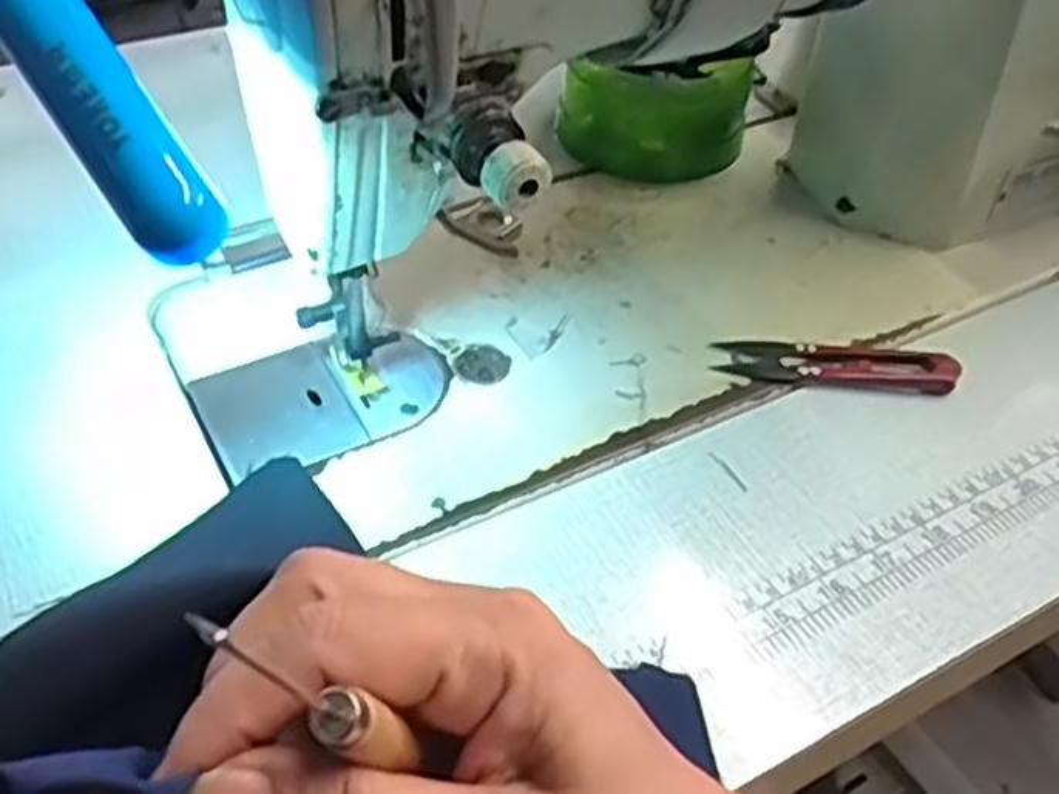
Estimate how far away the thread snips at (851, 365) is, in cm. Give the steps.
Endpoints: (711, 347), (961, 366)
Actual size ~ 10.7 cm
Size in the image = sqrt((961 - 711)**2 + (366 - 347)**2) = 251 px
Focal length ~ 1010 px
Depth = focal length * actual size / size in the image = 1010 * 10.7 / 251 = 43.1 cm
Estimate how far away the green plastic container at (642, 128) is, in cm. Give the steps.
Endpoints: (554, 124), (745, 122)
Actual size ~ 10.0 cm
Size in the image = sqrt((745 - 554)**2 + (124 - 122)**2) = 191 px
Depth = focal length * actual size / size in the image = 1010 * 10.0 / 191 = 52.9 cm
